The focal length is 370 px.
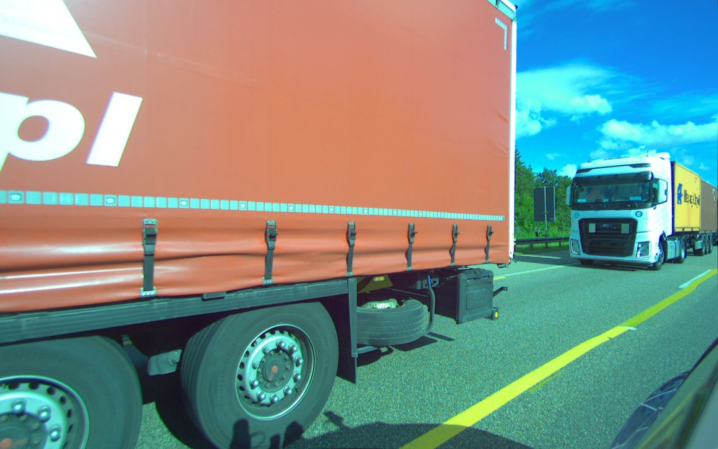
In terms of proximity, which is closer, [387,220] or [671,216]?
[387,220]

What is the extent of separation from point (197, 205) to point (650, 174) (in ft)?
47.3

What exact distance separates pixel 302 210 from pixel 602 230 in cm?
1371

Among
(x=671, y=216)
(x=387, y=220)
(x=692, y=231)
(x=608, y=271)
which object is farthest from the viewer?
(x=692, y=231)

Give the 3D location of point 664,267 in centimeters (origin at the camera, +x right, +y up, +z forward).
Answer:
(1060, -154, 1267)

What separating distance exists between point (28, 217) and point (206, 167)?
0.96 m

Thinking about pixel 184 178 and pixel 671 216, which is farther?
pixel 671 216

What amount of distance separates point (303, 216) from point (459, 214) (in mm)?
1607

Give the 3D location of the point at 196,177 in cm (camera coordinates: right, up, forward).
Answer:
(-97, 25, 229)

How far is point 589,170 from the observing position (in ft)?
43.7

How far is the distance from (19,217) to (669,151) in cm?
1721

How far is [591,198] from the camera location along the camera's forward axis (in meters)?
14.0

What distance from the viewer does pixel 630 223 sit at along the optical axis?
39.7ft

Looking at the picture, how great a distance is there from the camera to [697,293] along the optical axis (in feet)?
26.2

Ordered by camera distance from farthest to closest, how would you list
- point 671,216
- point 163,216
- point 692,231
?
point 692,231
point 671,216
point 163,216

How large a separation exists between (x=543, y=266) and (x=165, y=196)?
13.4 metres

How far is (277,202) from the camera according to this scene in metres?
2.31

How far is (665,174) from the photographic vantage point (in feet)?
41.2

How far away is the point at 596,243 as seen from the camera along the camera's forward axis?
42.2 ft

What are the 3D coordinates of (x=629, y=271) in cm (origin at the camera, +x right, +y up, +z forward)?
(859, -153, 1159)

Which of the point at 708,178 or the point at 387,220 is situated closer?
the point at 387,220

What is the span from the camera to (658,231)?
39.2 ft

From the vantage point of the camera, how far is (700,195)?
17.1 meters
